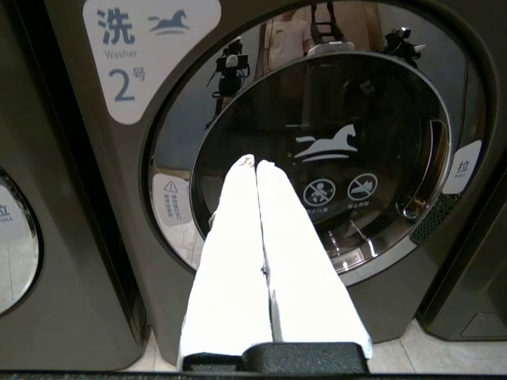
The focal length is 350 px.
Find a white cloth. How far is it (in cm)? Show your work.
Location: (288, 33)
Edges: (286, 20), (289, 61)
Span in pixels = √((289 - 286)² + (61 - 20)²) = 41 px
Physical span ≈ 4.6 cm
Distance from the camera = focal length · physical span / span in pixels = 350 · 4.6 / 41 = 39.3 cm
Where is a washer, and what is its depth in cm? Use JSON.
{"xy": [10, 298], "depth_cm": 63.4}
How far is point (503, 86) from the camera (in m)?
0.472
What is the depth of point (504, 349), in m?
0.864
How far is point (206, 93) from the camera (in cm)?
43.0
